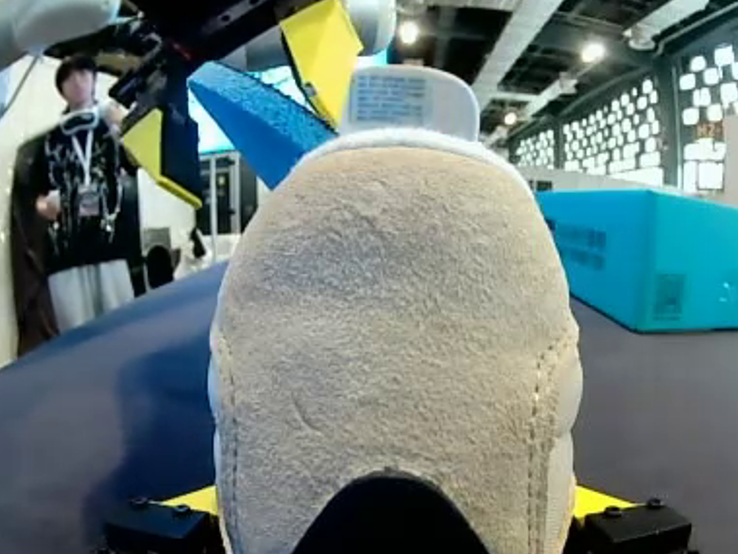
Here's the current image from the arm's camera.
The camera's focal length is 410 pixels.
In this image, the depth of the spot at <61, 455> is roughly 163mm.
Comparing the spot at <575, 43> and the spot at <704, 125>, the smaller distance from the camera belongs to the spot at <704, 125>.
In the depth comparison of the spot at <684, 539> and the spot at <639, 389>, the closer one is the spot at <684, 539>.
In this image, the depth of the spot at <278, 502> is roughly 58mm.
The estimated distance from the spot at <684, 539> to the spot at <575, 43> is 6423mm.
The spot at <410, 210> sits 63mm from the camera.
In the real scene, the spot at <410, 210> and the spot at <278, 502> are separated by 51mm, point to point.
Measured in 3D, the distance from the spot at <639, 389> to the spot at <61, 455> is 362mm.
